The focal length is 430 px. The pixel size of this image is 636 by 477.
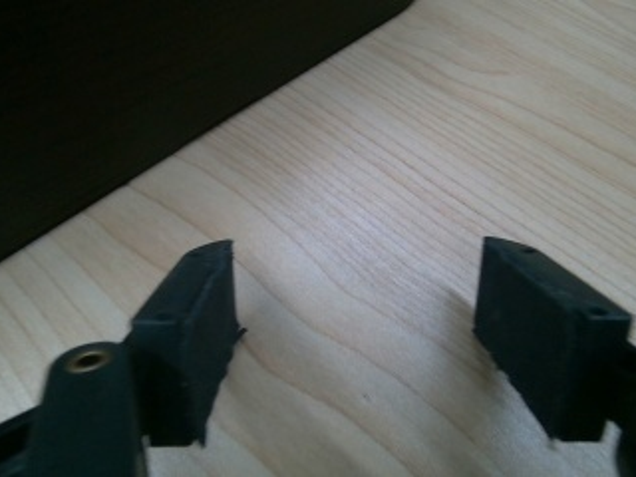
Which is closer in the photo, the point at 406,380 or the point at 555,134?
the point at 406,380

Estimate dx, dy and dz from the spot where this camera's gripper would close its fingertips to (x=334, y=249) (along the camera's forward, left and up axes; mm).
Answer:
(5, 5, 4)

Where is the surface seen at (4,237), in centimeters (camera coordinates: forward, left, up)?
(11.1, 8.1, 0.0)

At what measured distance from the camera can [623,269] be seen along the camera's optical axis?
0.373 ft

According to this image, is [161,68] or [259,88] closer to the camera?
[161,68]

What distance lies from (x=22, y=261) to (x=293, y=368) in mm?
79

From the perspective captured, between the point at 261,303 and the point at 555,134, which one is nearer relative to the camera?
the point at 261,303

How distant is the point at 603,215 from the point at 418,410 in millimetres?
78

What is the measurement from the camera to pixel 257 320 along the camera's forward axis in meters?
0.108

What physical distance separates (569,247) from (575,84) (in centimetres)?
6.8

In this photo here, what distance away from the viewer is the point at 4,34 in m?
0.083

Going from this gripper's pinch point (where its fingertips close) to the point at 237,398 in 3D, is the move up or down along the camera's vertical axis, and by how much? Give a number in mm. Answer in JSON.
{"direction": "down", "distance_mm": 30}

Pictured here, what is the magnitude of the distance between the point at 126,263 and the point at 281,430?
6.0 cm

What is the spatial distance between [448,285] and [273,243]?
0.048m

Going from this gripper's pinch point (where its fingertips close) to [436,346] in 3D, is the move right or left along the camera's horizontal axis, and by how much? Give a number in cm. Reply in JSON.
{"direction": "right", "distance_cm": 1.9}

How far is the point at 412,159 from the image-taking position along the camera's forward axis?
13.3cm

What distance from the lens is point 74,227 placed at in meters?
0.122

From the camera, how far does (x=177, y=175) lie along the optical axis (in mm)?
131

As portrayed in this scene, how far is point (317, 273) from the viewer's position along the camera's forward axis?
114 millimetres

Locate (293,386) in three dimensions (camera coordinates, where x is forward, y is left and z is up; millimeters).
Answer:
(100, 6, -34)

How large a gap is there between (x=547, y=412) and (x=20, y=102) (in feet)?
0.388

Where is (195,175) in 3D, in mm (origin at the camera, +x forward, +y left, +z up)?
(130, 37, 19)

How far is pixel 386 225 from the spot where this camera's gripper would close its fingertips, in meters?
0.017

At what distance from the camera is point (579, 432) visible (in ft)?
0.217

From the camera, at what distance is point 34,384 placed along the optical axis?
0.100 meters
